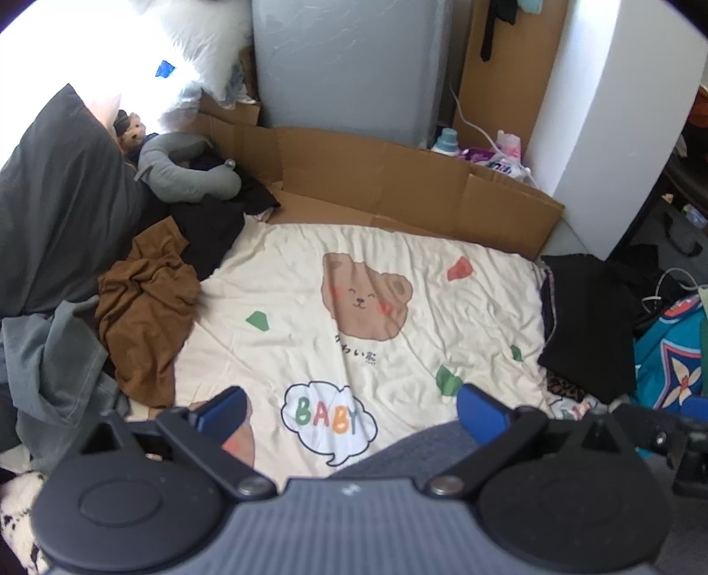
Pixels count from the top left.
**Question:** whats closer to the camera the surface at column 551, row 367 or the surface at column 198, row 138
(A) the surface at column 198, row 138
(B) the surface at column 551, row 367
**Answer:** B

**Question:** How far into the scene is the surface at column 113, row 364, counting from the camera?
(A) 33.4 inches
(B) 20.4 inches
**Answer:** B

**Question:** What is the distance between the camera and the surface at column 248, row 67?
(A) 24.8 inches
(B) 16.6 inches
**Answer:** A

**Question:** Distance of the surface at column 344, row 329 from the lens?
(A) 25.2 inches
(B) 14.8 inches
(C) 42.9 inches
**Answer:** A

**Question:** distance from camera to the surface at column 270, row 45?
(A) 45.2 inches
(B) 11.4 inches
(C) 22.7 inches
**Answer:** C

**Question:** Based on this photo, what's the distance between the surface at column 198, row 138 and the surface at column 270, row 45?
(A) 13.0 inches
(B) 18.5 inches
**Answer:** A

